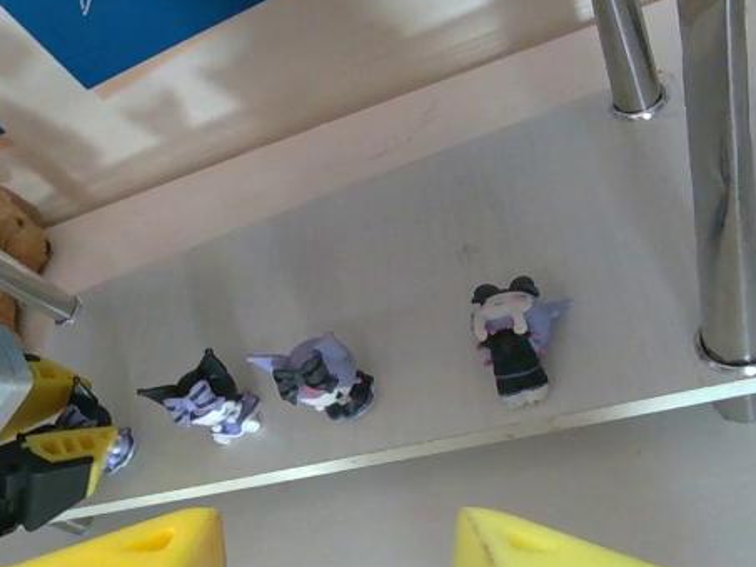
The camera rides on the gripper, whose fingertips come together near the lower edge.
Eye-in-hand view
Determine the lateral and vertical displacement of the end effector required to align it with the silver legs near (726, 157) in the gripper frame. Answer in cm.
11.3 right; 2.6 up
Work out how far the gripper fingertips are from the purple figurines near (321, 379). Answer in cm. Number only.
22.6
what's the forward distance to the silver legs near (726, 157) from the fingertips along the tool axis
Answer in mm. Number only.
122
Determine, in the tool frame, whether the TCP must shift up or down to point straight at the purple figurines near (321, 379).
down
